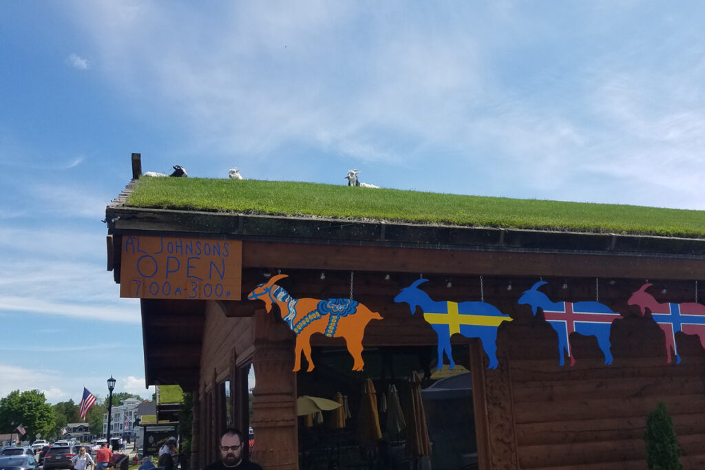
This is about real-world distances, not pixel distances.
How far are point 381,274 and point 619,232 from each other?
111 inches

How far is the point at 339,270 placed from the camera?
621cm

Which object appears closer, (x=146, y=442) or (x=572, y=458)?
(x=572, y=458)

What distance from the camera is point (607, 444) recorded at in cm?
694

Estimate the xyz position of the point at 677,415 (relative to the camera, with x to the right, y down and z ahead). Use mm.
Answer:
(4051, 2260, 7258)

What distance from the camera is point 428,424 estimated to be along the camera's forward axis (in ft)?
33.6

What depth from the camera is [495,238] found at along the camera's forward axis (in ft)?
20.3

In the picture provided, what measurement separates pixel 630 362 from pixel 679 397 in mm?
781

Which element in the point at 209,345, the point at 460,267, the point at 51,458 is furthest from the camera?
the point at 51,458

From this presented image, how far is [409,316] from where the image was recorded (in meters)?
6.61

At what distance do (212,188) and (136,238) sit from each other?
349 centimetres

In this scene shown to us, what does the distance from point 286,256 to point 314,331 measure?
0.78m

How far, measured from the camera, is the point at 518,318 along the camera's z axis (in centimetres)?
704

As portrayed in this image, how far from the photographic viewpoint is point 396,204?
26.5ft

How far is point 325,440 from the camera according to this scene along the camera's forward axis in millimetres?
12305

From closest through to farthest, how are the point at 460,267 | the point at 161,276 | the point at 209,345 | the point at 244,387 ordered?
the point at 161,276
the point at 460,267
the point at 244,387
the point at 209,345

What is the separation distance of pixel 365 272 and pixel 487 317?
4.61 ft

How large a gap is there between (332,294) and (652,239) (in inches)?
144

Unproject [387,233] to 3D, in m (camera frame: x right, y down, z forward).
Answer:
(0.36, -0.01, 5.88)

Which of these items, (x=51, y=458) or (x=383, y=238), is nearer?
(x=383, y=238)

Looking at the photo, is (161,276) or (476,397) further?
(476,397)

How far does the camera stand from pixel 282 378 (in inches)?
235

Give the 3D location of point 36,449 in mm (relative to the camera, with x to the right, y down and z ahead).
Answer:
(-29667, 20123, 54656)
